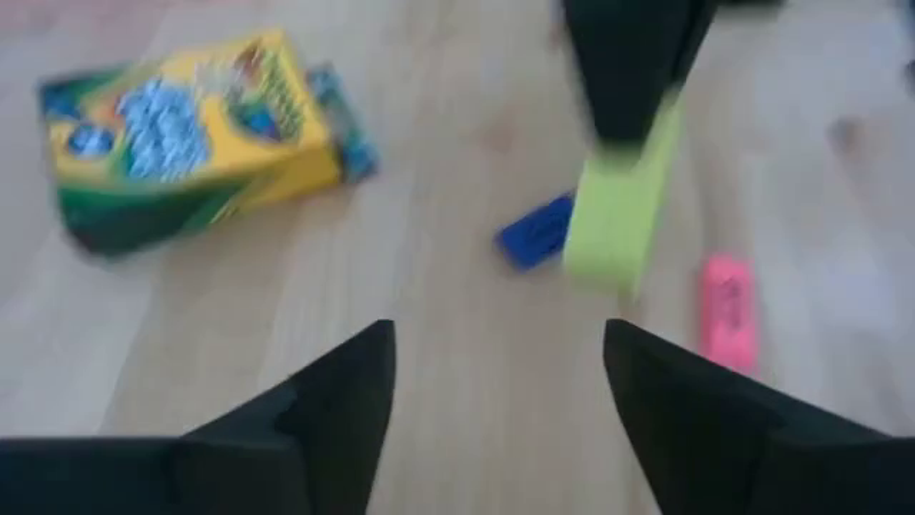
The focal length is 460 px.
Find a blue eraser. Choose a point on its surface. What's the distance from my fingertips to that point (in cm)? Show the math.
Where the fingertips would meet: pixel (504, 342), depth ≈ 11.0 cm
Blue eraser: pixel (536, 231), depth ≈ 20.6 cm
Forward = object depth − fingertip depth = 20.6 − 11.0 = 9.6 cm
Right of the fingertips ≈ 2.4 cm
Down from the fingertips ≈ -3.3 cm
Straight-line distance = √(forward² + right² + down²) = √(9.6² + 2.4² + (-3.3)²) = 10.4 cm
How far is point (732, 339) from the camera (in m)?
0.194
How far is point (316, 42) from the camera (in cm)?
24.9
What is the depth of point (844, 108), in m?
0.278
